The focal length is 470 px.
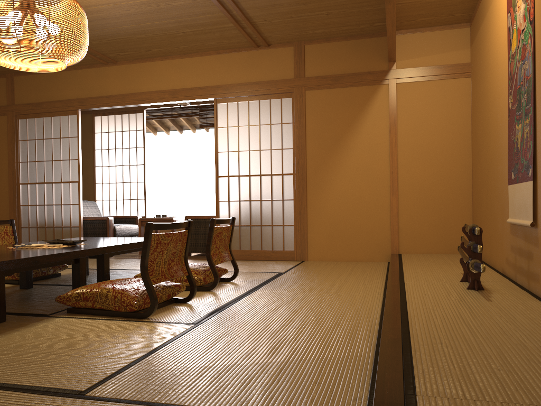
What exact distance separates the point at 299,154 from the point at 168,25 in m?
1.94

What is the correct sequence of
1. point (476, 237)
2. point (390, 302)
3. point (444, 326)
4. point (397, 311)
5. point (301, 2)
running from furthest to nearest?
point (301, 2), point (476, 237), point (390, 302), point (397, 311), point (444, 326)

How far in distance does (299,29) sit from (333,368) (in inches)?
161

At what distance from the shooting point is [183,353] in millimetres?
1993

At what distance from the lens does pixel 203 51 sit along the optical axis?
18.4 ft

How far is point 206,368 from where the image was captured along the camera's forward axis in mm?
1812

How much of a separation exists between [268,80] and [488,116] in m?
2.47

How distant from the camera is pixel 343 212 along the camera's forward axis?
523 cm

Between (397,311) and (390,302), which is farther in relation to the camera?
(390,302)

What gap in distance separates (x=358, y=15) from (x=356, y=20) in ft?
0.46

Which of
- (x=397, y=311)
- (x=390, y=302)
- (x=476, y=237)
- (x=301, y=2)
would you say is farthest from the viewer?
(x=301, y=2)

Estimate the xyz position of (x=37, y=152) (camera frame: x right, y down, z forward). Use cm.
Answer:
(-480, -123, 964)

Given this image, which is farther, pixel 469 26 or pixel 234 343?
pixel 469 26

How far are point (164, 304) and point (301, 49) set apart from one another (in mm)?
3533

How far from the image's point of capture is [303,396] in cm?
152

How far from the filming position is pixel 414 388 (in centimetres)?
134

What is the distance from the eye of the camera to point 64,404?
149cm

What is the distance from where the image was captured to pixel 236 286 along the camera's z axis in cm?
370

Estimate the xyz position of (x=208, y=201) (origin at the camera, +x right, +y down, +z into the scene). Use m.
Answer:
(-1.86, -0.34, 14.01)

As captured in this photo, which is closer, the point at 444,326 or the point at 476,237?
the point at 444,326

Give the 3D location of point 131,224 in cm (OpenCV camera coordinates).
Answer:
(-208, 18, 698)

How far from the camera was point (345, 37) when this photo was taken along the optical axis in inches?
204

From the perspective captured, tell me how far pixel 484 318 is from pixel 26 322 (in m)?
2.39
